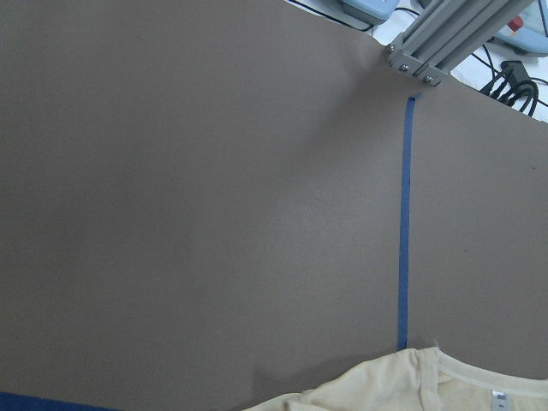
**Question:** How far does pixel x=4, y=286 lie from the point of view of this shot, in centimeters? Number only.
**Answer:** 24.7

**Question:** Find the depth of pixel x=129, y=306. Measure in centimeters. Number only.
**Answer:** 26.9

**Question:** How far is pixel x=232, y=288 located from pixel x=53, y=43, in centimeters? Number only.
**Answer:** 23.8

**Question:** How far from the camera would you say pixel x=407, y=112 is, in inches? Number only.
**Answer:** 17.0

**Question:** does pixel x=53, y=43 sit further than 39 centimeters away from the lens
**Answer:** no

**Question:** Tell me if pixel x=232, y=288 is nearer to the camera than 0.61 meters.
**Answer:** yes

